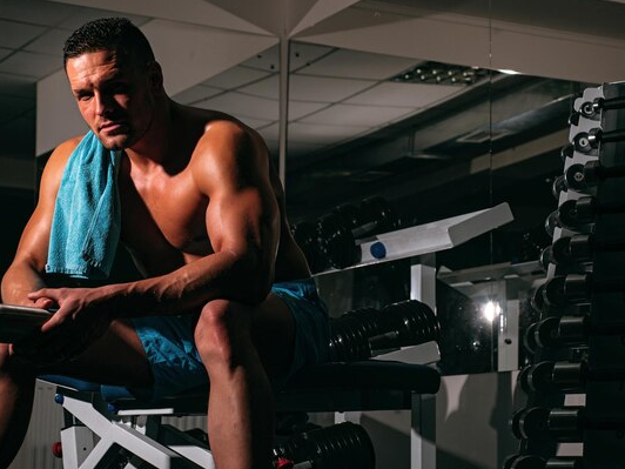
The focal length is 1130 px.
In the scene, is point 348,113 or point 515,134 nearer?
point 515,134

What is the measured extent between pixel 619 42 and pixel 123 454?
1.89 m

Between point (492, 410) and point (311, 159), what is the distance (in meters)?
1.48

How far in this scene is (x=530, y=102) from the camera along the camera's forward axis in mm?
3580

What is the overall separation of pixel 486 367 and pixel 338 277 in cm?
92

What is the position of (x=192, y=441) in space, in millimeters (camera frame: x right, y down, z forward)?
(-276, 475, 2585)

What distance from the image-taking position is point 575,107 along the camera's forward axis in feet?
10.7

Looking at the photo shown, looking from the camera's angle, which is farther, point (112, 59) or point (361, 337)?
point (361, 337)

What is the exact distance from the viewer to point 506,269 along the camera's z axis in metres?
3.56

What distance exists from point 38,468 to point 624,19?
8.73ft

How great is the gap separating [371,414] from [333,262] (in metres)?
0.69

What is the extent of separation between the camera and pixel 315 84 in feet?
15.2

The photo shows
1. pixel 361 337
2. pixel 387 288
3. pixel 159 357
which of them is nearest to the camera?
pixel 159 357

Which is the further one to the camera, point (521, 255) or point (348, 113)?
point (348, 113)

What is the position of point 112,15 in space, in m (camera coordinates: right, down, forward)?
(-0.79, -0.86, 4.41)

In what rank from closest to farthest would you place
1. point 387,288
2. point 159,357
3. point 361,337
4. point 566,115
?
point 159,357 → point 361,337 → point 566,115 → point 387,288

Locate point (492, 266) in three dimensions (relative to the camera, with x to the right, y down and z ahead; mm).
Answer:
(574, 101, 3589)

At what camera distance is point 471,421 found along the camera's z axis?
11.9 feet

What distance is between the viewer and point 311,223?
12.7 feet

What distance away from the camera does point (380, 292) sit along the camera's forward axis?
4.14 meters

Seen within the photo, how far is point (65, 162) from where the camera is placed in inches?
92.9

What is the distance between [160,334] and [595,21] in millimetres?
2030

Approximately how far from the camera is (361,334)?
2909 mm
